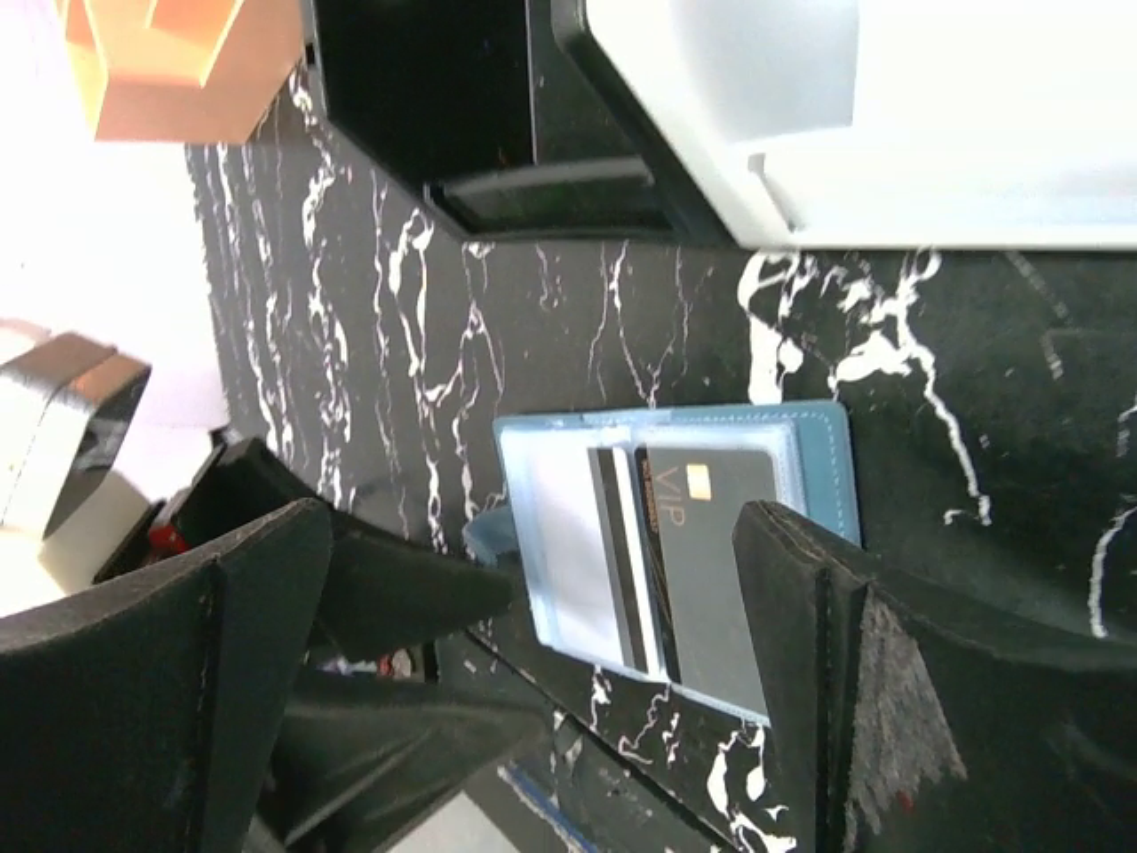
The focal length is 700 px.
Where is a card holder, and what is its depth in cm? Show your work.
Position in the image: (626, 498)
Edge pixels: (673, 410), (687, 692)
Apparent span = sqrt((687 - 673)**2 + (692 - 410)**2) = 282 px
True span ~ 9.8 cm
Depth = focal length * true span / apparent span = 700 * 9.8 / 282 = 24.3 cm
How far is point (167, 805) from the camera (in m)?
0.084
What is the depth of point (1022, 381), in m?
0.152
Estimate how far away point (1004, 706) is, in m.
0.061
